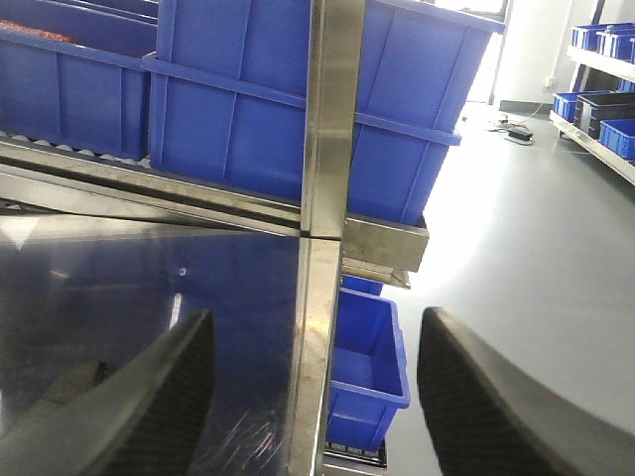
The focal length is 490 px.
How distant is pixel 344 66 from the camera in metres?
0.610

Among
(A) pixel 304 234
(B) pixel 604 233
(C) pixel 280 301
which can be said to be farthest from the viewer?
(B) pixel 604 233

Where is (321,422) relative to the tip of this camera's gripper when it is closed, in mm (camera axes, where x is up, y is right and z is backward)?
(-140, 4, -300)

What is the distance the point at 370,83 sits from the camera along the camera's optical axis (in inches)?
28.01

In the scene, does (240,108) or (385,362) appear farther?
(385,362)

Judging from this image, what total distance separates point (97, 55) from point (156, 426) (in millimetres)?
786

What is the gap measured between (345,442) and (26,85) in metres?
0.941

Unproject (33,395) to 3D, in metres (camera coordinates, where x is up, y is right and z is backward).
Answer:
(-0.146, -0.238, -0.420)

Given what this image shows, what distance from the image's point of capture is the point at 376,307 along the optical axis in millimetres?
1385

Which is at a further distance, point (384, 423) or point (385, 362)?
point (385, 362)

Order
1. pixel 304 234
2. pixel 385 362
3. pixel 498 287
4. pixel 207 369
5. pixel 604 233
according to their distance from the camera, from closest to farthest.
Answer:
1. pixel 207 369
2. pixel 304 234
3. pixel 385 362
4. pixel 498 287
5. pixel 604 233

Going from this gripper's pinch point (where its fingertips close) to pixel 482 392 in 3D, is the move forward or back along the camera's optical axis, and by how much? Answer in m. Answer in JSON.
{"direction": "back", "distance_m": 0.036}

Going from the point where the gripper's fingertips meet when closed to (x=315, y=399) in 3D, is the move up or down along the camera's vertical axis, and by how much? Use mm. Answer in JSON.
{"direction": "down", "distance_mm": 127}

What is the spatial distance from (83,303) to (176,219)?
0.715 ft

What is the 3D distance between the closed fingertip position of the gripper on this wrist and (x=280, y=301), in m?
0.454

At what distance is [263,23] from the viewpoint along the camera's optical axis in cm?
68.4

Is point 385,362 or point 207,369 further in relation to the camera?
point 385,362

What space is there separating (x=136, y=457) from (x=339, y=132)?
597 millimetres

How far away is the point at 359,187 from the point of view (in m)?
0.783

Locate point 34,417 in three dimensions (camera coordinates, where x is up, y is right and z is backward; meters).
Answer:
(-0.151, -0.218, -0.384)

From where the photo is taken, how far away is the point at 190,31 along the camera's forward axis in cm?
69.9

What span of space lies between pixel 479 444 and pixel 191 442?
57 mm

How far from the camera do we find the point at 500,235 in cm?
275.8

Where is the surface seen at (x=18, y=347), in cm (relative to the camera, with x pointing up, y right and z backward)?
(-11.8, -27.9, -46.8)

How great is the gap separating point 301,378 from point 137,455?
407 millimetres

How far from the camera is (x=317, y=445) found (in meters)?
0.396

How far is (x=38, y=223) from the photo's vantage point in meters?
0.690
